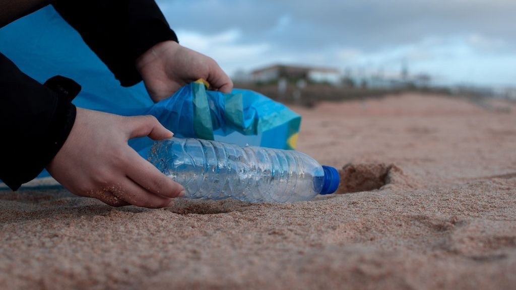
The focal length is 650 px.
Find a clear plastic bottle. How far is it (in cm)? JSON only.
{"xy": [241, 171], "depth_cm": 74.7}
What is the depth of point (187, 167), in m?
0.713
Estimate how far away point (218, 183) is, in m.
0.740
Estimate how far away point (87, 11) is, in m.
0.726
